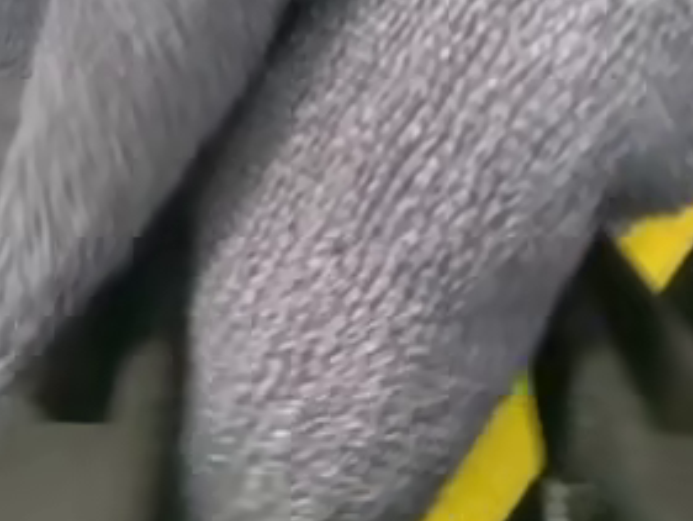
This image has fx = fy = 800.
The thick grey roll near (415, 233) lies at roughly 7.7 cm from the camera.
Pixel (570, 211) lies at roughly 7.6 cm from the camera.
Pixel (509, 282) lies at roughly 7.7 cm from the camera.
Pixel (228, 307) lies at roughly 8.3 cm from the camera.
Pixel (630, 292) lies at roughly 9.7 cm from the camera.
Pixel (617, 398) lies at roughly 8.7 cm from the camera.
